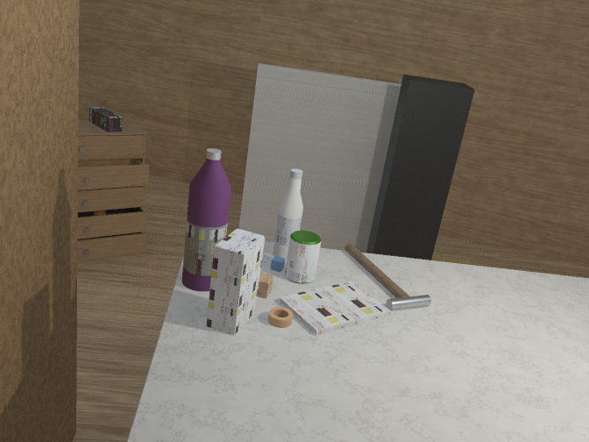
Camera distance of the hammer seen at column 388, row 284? The range from the camera to the hammer seen at column 388, row 284 is 144 centimeters.
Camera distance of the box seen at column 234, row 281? The range from the camera to the box seen at column 234, row 281 is 114 centimeters.
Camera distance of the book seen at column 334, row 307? The range from the camera to the book seen at column 334, row 307 is 132 centimeters.
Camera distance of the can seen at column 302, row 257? The range from the camera to the can seen at column 302, row 257 is 139 centimeters.
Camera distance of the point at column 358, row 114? The range from the camera to the point at column 358, row 114 is 287 centimeters.
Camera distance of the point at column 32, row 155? The range from the camera to the point at column 32, row 155 is 120 centimeters.
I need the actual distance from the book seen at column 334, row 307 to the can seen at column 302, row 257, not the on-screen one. Straight-line distance, the book seen at column 334, row 307 to the can seen at column 302, row 257: 15 centimeters.
